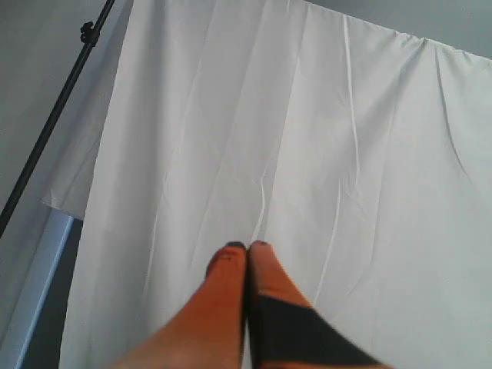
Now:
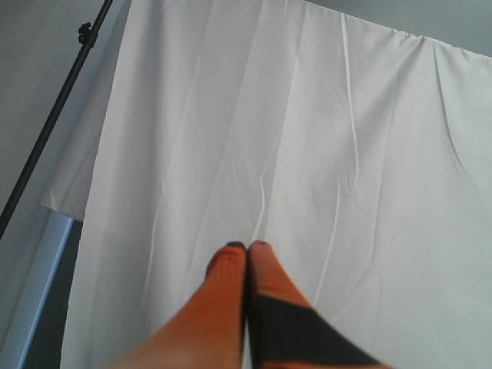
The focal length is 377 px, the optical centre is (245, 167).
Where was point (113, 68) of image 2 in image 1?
[115, 67]
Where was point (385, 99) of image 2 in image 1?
[386, 101]
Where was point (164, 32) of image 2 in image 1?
[166, 32]
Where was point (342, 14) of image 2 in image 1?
[344, 16]
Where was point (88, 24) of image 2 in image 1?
[91, 23]
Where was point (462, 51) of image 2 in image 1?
[464, 53]
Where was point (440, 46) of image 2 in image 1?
[441, 48]
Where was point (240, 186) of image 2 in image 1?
[240, 186]
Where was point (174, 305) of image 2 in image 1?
[174, 305]
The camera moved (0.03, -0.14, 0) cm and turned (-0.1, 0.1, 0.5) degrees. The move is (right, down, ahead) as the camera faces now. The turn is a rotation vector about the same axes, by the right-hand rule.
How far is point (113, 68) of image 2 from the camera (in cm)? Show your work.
In image 1: (115, 67)
Lens distortion: small
Corrected for the turn = (115, 67) rotated by (0.1, -0.1, -0.5) degrees = (113, 67)
Parallax in y = 67 − 68 = -1 px, too small to triangulate
Estimated depth ≈ 77.2 cm
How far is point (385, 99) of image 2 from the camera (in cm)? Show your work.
In image 1: (386, 101)
Lens distortion: small
Corrected for the turn = (386, 101) rotated by (0.1, -0.1, -0.5) degrees = (385, 99)
Parallax in x = 385 − 385 = 0 px, too small to triangulate
Estimated depth ≈ 85.2 cm
